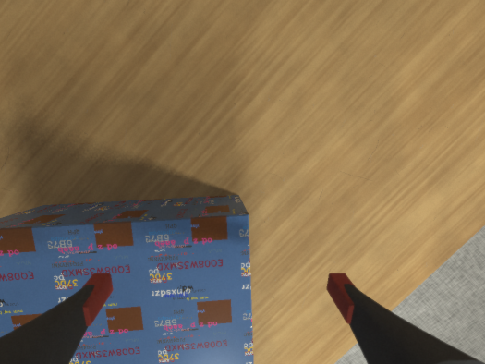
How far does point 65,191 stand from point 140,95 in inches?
4.29

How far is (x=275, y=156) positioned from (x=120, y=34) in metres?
0.17

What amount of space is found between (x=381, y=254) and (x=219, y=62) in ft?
0.79

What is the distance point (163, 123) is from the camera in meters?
0.22

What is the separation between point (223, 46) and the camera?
0.711 feet

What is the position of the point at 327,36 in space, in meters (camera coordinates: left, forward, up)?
(-0.073, 0.224, 0.124)

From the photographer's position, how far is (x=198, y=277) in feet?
0.52

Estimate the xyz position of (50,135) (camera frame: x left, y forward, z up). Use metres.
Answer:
(0.165, 0.210, 0.040)

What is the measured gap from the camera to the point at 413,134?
9.53 inches

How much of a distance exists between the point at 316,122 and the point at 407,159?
0.316ft

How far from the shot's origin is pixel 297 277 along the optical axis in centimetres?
24.8

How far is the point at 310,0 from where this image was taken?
0.22m

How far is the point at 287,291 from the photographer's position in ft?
0.81

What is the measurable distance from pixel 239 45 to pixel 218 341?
0.758 ft

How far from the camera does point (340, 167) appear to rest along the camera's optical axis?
0.24 meters

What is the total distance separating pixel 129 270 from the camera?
154 millimetres

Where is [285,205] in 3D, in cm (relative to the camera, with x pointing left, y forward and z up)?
(-4.0, 23.8, -2.3)
